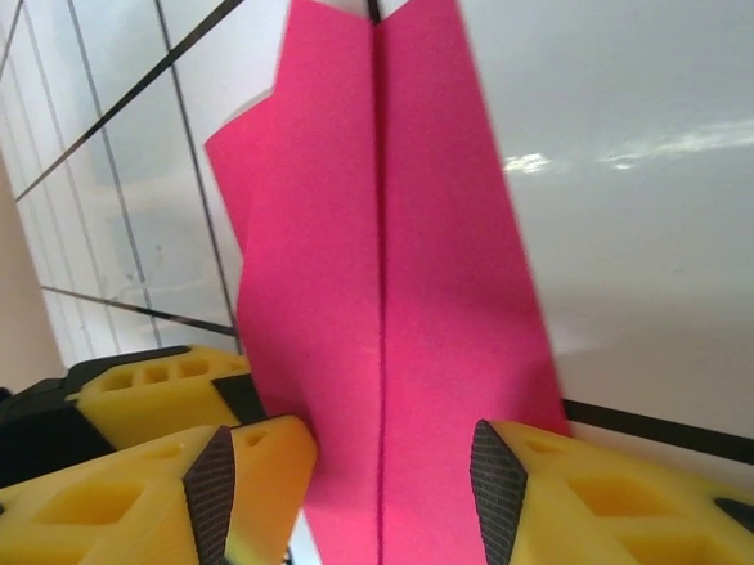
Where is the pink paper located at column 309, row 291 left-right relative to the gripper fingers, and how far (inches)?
left: 0.4 inches

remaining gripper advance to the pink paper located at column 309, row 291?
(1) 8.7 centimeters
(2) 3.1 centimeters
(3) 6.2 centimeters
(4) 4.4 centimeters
4

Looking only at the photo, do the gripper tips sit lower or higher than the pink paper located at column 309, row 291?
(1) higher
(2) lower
2

